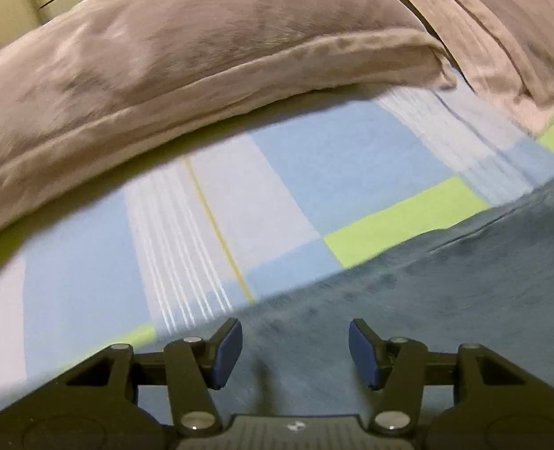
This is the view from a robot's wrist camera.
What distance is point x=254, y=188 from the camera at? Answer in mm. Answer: 286mm
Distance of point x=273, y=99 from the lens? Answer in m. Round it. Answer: 0.32m
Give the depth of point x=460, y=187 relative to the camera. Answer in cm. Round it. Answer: 25cm
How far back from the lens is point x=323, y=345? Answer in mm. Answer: 191mm
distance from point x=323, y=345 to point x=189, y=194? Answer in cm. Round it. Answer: 18cm
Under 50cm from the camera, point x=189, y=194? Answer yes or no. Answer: Yes
